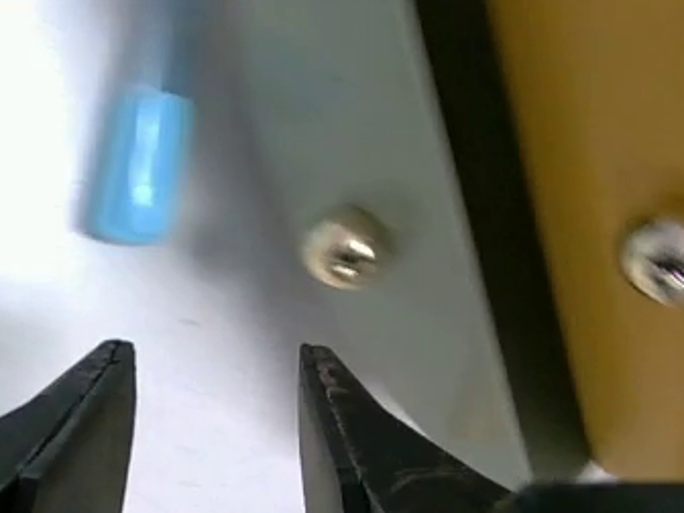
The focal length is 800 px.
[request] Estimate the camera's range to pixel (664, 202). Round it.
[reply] 19 centimeters
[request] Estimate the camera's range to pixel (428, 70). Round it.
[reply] 18 centimeters
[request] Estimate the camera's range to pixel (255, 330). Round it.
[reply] 29 centimeters
